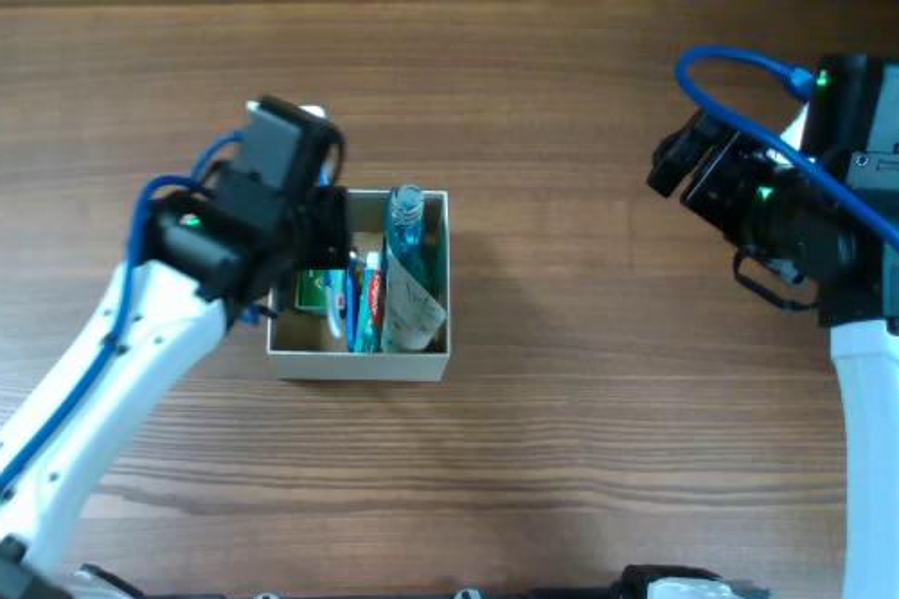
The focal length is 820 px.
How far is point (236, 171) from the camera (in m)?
0.535
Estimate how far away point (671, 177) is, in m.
0.592
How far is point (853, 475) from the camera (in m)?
0.427
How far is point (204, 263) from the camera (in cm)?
48.2
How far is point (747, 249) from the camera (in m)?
0.582
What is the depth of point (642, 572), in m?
0.697
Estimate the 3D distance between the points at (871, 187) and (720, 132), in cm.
14.6
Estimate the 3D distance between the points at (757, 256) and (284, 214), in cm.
33.9
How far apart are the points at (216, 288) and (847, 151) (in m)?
0.355
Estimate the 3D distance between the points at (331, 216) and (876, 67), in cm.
36.9
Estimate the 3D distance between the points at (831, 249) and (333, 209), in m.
0.353
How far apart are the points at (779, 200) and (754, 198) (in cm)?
2.9
